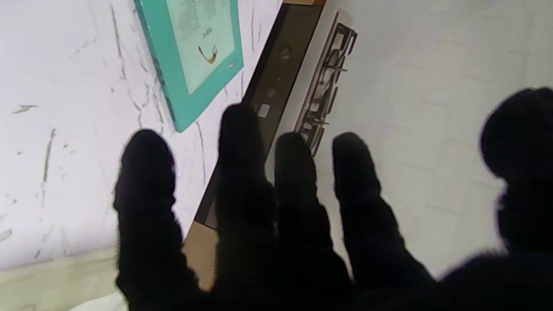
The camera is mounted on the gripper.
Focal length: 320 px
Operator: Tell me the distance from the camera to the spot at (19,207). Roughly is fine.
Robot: about 0.21 m
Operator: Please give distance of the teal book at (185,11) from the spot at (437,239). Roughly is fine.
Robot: about 0.51 m
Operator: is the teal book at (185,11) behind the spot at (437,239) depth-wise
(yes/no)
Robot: no
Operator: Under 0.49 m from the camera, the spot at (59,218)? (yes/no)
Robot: yes
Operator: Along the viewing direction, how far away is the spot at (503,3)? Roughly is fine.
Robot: about 0.66 m
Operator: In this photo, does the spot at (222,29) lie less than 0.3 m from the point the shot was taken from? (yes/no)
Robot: no
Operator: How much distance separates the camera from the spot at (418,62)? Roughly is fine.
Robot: about 0.65 m
